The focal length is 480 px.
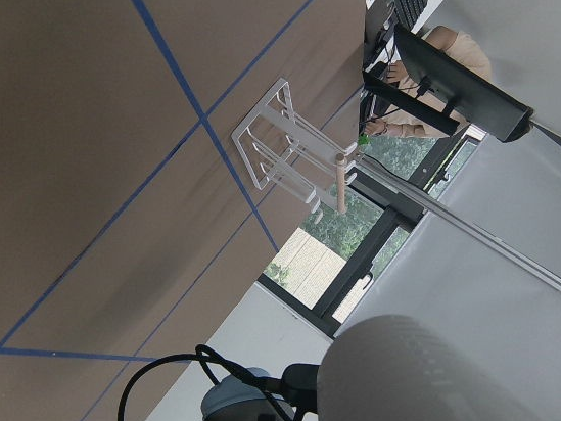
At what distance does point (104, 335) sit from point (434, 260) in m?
2.163

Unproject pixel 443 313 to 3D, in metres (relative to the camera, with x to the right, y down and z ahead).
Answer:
(0.883, 0.555, 2.542)

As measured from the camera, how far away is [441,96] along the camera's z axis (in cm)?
124.9

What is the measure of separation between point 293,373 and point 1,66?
1.092 feet

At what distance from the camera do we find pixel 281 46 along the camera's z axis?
2.374ft

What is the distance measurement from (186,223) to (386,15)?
2.290 ft

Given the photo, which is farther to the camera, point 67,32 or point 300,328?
point 300,328

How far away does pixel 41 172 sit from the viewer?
0.483 meters

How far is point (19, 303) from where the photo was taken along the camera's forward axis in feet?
1.887

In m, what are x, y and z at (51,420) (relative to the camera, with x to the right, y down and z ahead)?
(-0.397, 0.364, 0.829)

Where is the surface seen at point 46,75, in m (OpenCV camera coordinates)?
(-0.205, -0.119, 0.423)

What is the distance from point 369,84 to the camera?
1.244 meters

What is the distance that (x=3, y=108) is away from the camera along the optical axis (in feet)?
1.339

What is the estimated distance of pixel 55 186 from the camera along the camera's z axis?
0.512 metres

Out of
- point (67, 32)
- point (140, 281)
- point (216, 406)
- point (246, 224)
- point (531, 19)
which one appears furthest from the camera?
point (531, 19)

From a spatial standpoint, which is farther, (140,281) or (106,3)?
(140,281)

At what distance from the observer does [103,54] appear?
0.461 m

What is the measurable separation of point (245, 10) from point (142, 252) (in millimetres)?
388

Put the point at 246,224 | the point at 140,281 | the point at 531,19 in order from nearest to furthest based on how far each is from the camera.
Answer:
1. the point at 140,281
2. the point at 246,224
3. the point at 531,19

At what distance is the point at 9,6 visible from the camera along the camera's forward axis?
362mm

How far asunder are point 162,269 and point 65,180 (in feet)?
1.150

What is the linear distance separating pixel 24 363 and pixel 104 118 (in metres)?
0.378

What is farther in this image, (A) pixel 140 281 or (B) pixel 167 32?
(A) pixel 140 281
